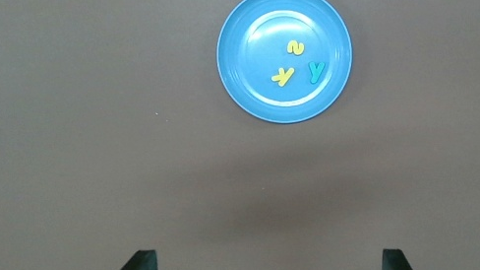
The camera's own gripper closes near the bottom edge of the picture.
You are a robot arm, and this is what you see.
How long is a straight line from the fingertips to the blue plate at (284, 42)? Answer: Approx. 44.1 cm
